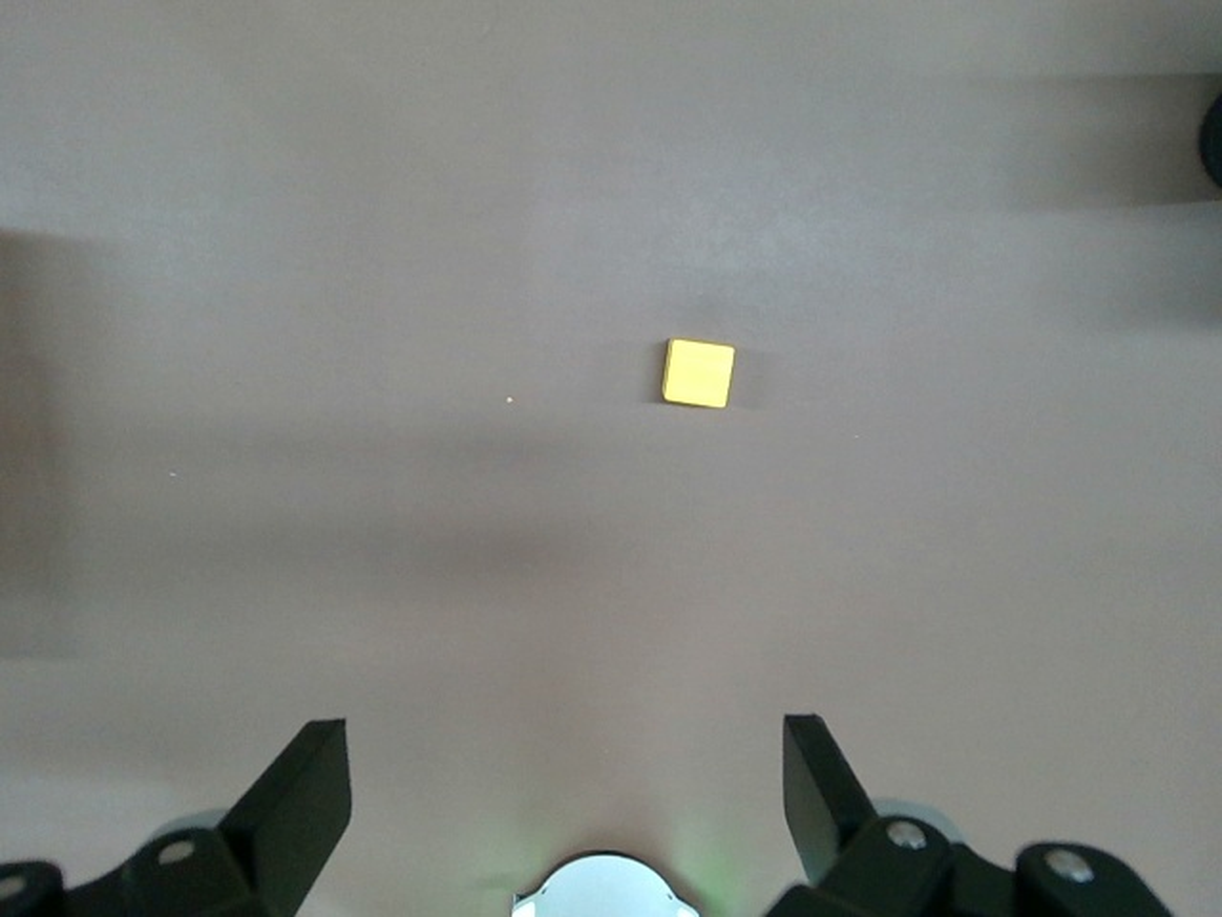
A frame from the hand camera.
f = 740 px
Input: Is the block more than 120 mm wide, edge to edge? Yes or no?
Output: no
